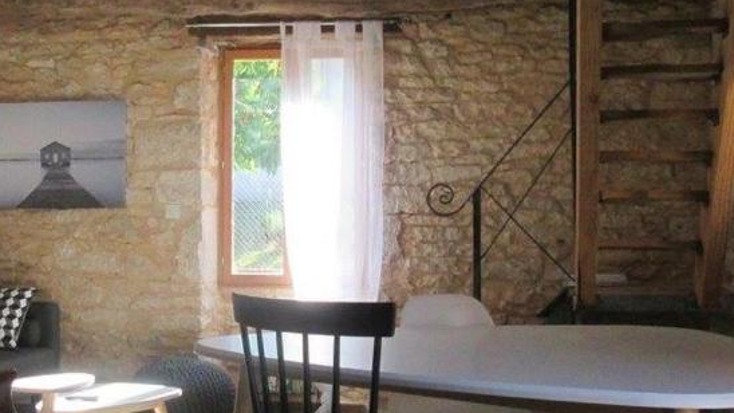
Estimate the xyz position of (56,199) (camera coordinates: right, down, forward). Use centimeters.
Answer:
(-193, -5, 607)

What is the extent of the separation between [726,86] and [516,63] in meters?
1.94

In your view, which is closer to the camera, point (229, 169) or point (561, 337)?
point (561, 337)

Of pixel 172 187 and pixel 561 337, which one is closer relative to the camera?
pixel 561 337

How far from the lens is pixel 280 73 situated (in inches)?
242

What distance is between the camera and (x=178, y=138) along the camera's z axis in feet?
19.7

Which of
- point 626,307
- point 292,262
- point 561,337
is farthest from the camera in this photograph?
point 292,262

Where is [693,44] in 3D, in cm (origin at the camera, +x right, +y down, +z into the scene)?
(178, -89, 576)

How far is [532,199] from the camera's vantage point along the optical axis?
5859 millimetres

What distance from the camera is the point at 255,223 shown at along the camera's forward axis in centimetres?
623

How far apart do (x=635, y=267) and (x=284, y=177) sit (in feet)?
6.59

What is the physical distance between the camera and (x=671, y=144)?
5778 mm

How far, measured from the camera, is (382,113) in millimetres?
5834

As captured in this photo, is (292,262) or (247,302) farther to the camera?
(292,262)

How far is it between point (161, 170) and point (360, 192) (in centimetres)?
125

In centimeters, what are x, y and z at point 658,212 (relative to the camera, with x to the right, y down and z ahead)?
(160, 3, 576)

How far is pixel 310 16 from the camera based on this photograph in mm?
5868

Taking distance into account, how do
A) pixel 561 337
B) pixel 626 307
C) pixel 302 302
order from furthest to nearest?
pixel 626 307 > pixel 561 337 > pixel 302 302

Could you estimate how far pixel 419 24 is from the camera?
5.92 m

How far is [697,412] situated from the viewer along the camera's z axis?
2.00m

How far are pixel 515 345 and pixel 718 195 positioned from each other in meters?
2.00

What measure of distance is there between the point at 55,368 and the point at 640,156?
11.0 feet

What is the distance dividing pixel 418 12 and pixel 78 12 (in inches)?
81.8
